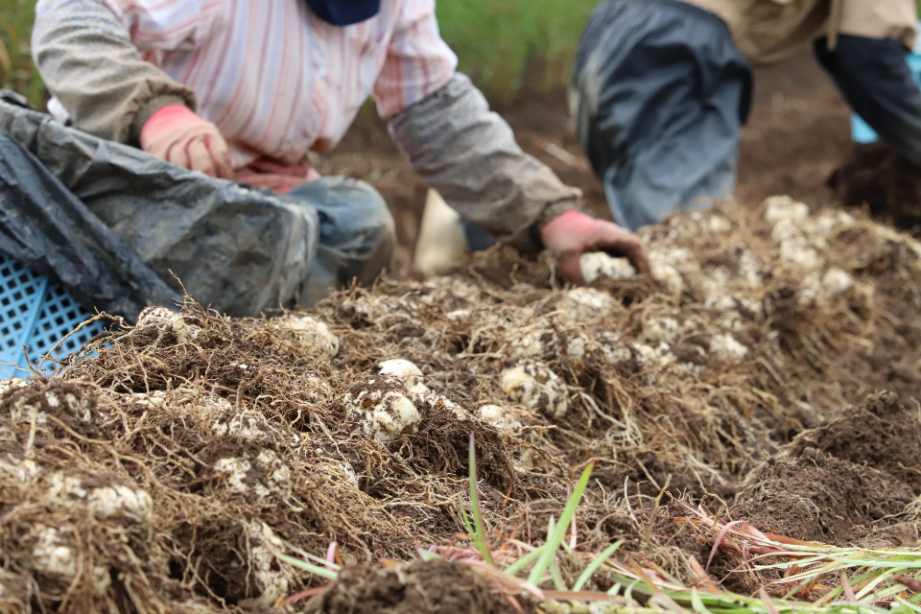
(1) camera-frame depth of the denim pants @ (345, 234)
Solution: Roughly 1.84 metres.
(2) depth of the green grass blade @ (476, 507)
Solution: Roughly 1.16 metres.
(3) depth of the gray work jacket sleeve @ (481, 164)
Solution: Roughly 1.89 metres.
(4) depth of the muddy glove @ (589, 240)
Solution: Roughly 1.84 metres.
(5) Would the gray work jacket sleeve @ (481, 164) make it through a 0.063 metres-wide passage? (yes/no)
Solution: no
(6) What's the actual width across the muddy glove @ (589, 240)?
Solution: About 0.10 metres across.
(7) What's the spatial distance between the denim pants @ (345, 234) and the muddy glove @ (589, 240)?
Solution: Around 0.35 metres, point to point.
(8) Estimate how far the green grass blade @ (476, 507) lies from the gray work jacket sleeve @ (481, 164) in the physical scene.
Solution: 0.83 metres
